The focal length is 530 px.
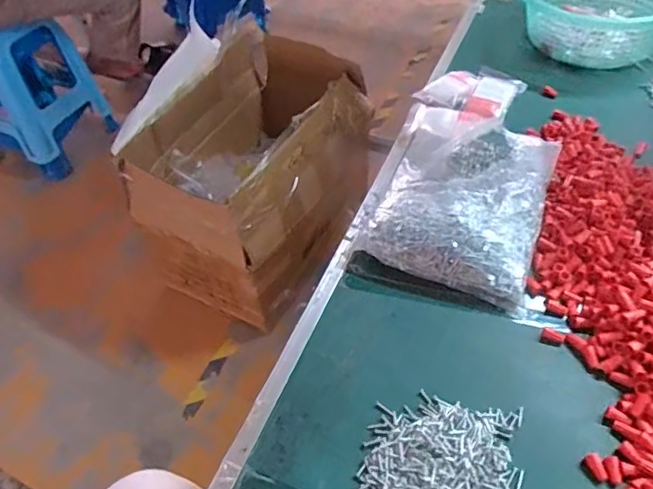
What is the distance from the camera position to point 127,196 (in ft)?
4.294

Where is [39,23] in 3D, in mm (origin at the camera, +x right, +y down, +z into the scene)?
(-936, -722, 1720)

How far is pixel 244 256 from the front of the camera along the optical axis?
46.32 inches

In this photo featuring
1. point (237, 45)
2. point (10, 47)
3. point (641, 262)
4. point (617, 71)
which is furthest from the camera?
point (10, 47)

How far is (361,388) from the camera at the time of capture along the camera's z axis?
540 mm

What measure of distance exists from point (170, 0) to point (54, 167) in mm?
1009

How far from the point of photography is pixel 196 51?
1373 mm

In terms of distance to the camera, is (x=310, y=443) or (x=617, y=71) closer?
(x=310, y=443)

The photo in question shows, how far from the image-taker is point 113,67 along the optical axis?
6.181ft

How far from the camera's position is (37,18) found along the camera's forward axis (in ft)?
5.549

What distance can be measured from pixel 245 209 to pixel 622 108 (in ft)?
2.404

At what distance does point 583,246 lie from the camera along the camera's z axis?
607 mm

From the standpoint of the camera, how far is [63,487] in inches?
48.43

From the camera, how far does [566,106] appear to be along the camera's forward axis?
32.16 inches

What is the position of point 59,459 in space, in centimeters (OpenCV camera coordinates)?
(-63.9, 51.5, 126.1)

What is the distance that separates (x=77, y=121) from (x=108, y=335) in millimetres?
873

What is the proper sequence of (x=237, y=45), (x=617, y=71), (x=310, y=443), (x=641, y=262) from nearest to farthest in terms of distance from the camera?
(x=310, y=443), (x=641, y=262), (x=617, y=71), (x=237, y=45)

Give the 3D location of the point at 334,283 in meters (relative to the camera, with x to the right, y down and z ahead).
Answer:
(0.009, 0.046, 0.630)

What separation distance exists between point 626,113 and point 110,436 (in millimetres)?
1283

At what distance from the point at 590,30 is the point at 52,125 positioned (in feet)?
5.635

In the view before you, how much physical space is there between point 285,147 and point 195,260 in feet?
1.253

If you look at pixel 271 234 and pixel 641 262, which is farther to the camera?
pixel 271 234

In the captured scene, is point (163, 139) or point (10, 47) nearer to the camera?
point (163, 139)
